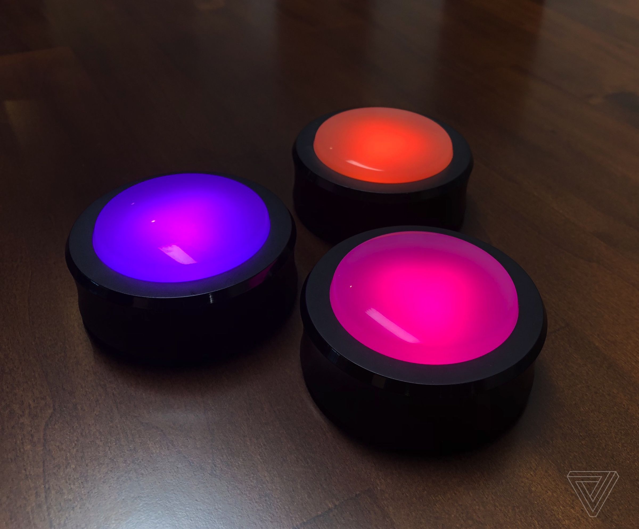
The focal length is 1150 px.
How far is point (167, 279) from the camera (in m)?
0.39
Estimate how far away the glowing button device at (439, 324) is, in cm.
36.4
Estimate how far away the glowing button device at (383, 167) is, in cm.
43.6
